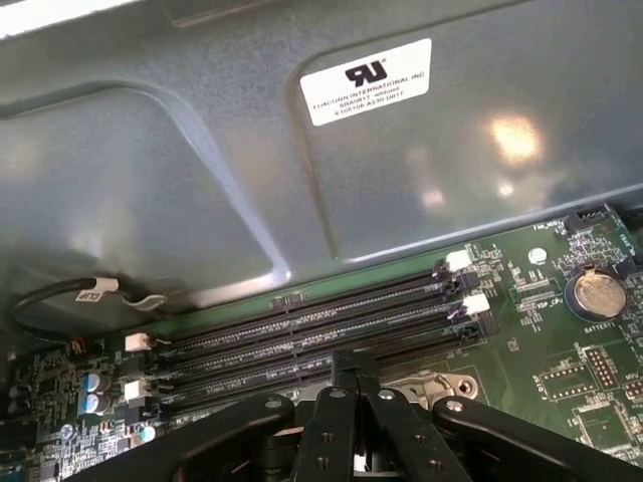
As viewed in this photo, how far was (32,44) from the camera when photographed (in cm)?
6.5

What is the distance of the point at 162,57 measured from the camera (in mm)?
74

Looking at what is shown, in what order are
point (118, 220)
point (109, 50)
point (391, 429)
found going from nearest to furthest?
1. point (109, 50)
2. point (391, 429)
3. point (118, 220)

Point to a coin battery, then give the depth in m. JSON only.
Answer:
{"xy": [594, 295], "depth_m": 0.166}

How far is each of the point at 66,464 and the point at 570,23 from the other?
0.785 feet

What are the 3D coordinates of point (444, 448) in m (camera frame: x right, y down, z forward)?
(0.026, 0.043, 0.084)

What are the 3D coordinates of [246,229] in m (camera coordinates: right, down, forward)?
(-0.028, -0.006, 0.146)

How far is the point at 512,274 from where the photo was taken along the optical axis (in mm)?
180

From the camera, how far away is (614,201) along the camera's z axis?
0.186 metres

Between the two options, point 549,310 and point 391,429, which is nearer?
point 391,429

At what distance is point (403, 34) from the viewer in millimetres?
82

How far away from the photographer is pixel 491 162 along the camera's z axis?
13.5cm

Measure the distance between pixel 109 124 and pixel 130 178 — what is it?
0.021 metres

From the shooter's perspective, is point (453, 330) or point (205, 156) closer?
point (205, 156)

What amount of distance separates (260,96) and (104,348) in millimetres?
163

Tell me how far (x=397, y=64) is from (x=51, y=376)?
0.208 m

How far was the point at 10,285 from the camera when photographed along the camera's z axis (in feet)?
0.456

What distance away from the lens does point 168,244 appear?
14.4 centimetres
